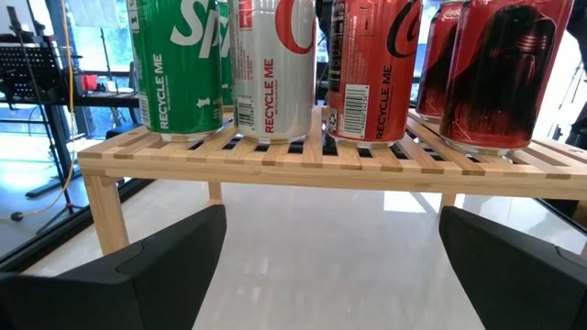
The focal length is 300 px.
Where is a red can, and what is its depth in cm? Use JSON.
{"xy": [376, 24], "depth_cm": 20.0}
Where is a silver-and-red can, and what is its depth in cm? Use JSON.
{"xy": [271, 24], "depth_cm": 20.4}
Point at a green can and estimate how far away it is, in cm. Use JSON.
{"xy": [174, 24], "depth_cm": 20.5}
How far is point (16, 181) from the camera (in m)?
2.682
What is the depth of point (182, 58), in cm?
21.5
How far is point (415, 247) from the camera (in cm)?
41.2
